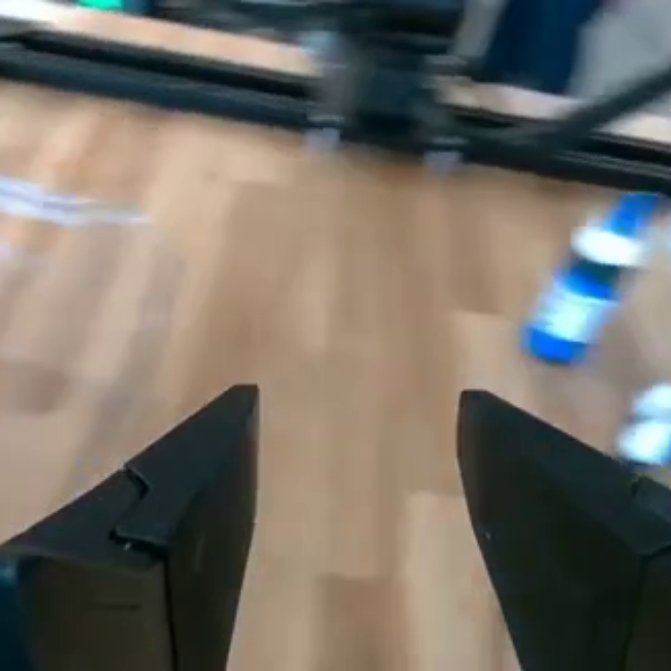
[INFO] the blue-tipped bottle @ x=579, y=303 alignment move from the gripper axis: 14.8 centimeters to the right / 7.8 centimeters down
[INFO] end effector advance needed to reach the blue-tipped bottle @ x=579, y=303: 27.6 centimeters
